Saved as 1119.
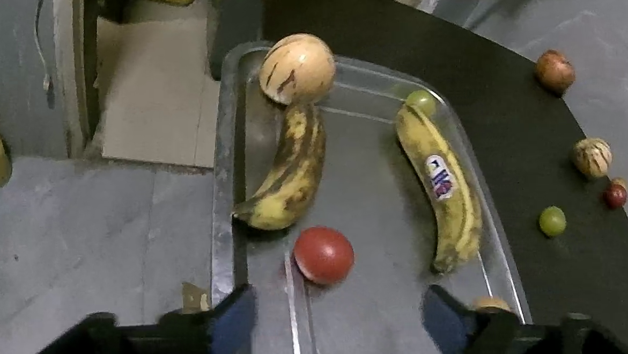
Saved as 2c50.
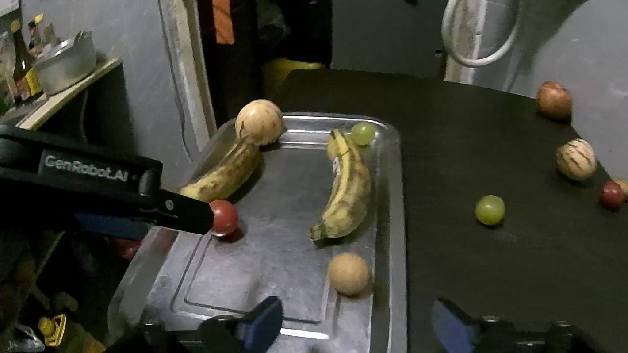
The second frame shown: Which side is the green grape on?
right
